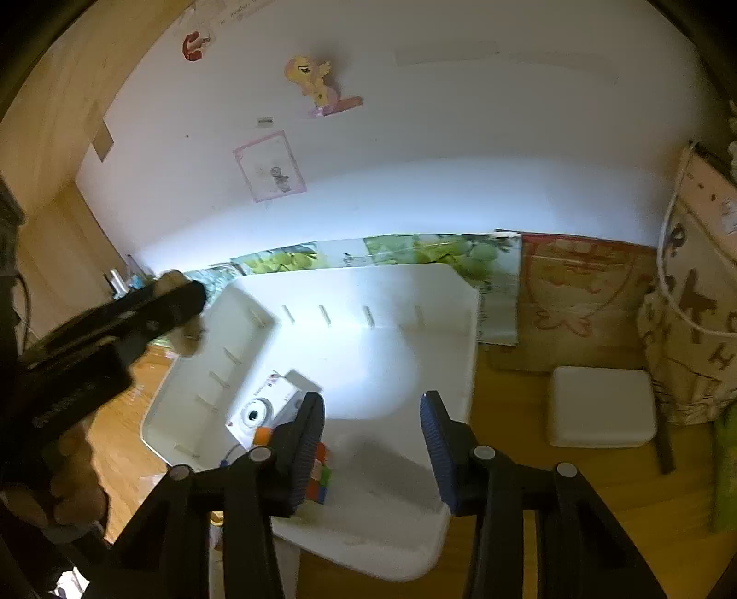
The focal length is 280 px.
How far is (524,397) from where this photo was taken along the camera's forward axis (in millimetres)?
233

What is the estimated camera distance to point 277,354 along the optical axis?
14.09 inches

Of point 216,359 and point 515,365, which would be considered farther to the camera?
point 216,359

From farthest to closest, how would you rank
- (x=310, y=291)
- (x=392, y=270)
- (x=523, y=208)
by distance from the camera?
1. (x=310, y=291)
2. (x=392, y=270)
3. (x=523, y=208)

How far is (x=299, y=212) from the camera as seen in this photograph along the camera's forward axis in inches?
11.18

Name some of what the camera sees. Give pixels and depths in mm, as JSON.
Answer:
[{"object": "cube", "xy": [323, 480], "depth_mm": 222}, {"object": "white lidded box", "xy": [601, 405], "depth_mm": 174}, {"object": "wooden table", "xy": [530, 530], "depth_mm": 155}]

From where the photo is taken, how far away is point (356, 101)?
0.178 meters

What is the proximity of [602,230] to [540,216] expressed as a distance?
2.64 inches

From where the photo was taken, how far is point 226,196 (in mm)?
288

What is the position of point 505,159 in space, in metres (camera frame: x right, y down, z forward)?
(0.107, -0.134, 0.183)

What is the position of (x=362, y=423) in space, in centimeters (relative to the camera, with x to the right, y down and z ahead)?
(-1.0, 9.5, 26.5)

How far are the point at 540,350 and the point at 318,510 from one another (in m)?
0.263

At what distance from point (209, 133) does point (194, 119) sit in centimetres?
3.0

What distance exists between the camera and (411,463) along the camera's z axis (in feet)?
0.740

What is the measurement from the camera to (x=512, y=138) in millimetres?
167

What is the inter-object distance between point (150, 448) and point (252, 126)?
33.9 centimetres

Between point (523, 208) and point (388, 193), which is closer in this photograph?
point (523, 208)

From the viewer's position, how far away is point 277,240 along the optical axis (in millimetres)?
324
